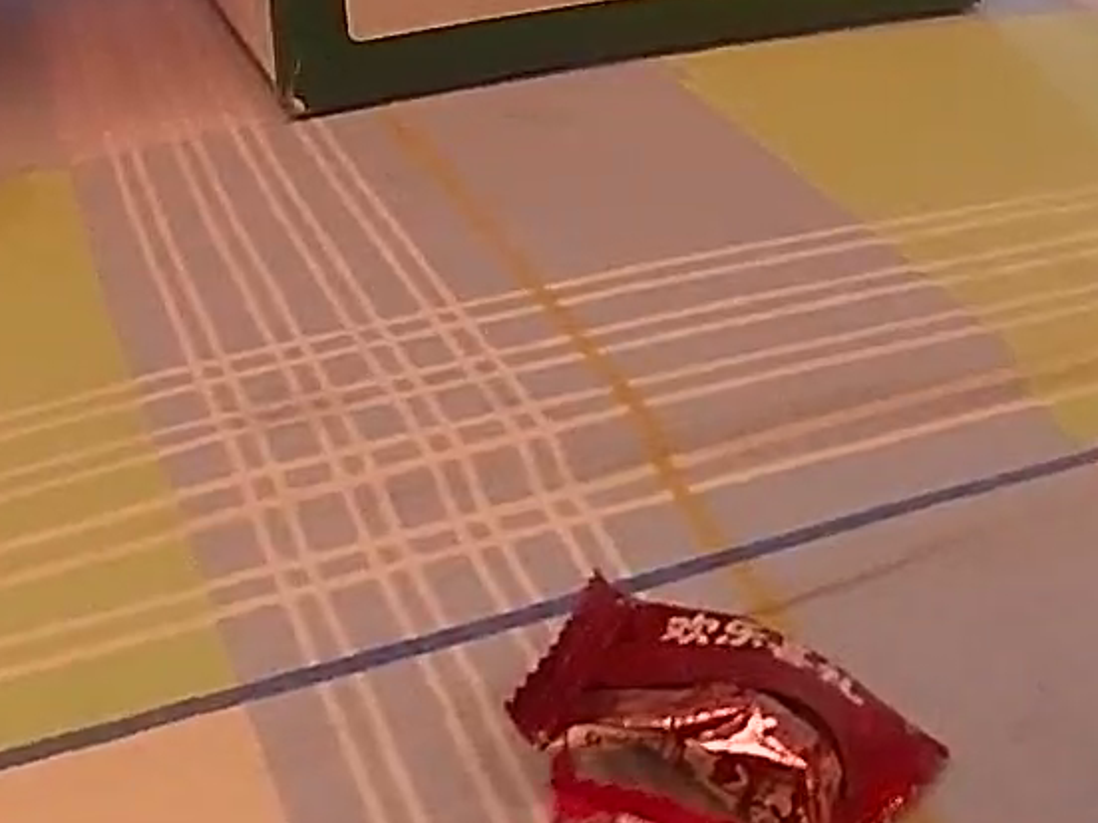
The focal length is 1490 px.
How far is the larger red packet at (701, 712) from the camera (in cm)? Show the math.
Actual size ≈ 5.0 cm
Endpoints: (560, 635), (895, 818)
Apparent size = √((895 − 560)² + (818 − 635)²) = 382 px
Distance from the camera = focal length × actual size / apparent size = 1490 × 5.0 / 382 = 19.5 cm
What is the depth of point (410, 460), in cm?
24.1
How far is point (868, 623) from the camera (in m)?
0.21
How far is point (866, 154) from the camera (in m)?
0.33
